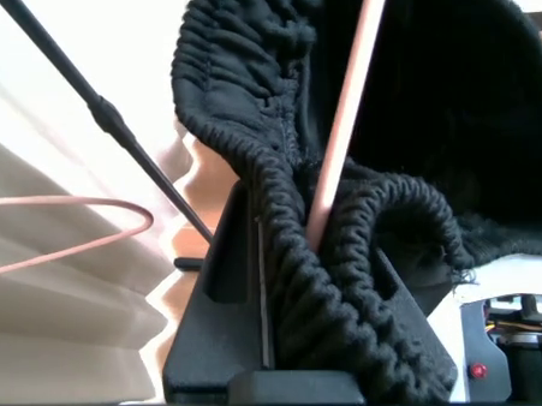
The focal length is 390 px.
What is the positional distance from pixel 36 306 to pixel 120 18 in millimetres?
633

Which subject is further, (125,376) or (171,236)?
(171,236)

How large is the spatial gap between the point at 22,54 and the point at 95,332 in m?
0.598

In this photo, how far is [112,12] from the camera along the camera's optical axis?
0.830 metres

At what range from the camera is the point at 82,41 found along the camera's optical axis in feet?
2.487

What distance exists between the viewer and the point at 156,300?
3.910ft

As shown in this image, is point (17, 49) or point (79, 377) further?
point (79, 377)

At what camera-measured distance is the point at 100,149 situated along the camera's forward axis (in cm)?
86.1

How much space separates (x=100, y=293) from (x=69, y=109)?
419 millimetres

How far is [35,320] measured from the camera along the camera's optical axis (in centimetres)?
69.4

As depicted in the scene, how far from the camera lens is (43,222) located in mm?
703

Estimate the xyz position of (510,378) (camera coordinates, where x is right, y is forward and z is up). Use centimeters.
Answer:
(52.1, 85.7, -38.4)

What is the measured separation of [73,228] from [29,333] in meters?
0.213

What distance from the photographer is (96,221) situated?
0.860 meters

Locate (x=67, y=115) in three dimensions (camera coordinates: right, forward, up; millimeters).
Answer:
(-397, 749, 171)

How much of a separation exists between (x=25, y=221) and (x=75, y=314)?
0.245 m

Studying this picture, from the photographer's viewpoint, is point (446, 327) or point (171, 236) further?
point (171, 236)

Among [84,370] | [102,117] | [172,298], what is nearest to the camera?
[102,117]

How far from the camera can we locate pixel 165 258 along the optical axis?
1229 mm

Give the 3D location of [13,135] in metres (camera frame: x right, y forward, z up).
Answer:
(-0.426, 0.629, 0.113)

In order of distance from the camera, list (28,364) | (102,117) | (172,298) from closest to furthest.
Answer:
1. (102,117)
2. (28,364)
3. (172,298)

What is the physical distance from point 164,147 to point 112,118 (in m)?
0.614

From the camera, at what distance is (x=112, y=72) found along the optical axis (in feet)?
2.838
